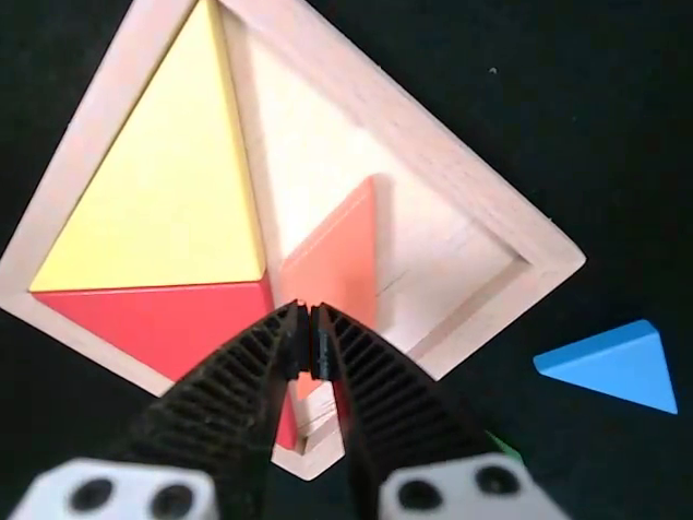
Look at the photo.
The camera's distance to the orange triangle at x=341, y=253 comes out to 13.7 cm.
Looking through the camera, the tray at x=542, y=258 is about 13.3 cm away.
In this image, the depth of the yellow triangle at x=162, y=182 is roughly 12.8 cm.
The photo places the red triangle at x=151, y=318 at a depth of 14.7 cm.
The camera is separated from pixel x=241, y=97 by 11.8 cm.
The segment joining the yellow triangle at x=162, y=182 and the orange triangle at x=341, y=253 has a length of 5.0 cm.
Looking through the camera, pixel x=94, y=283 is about 14.2 cm away.
